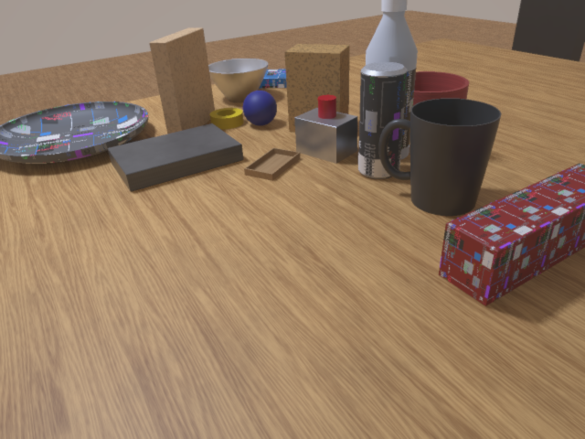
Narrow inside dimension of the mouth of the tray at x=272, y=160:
4.0 cm
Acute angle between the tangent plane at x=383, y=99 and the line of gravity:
0 degrees
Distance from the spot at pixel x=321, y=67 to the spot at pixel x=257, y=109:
12.6 cm
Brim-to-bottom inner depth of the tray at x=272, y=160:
0.8 cm
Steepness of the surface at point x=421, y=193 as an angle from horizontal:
84 degrees
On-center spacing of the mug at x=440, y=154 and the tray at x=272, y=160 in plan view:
22.9 cm
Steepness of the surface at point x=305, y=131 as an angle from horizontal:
90 degrees
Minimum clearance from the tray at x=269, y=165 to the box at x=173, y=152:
2.8 cm
